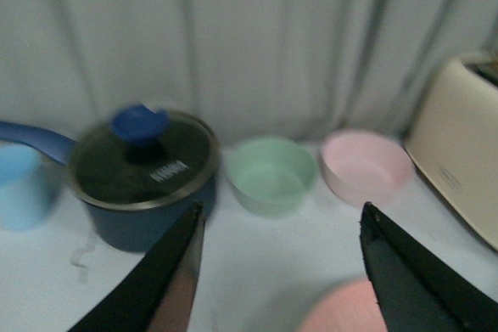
range to the toaster from gripper tips	403 mm
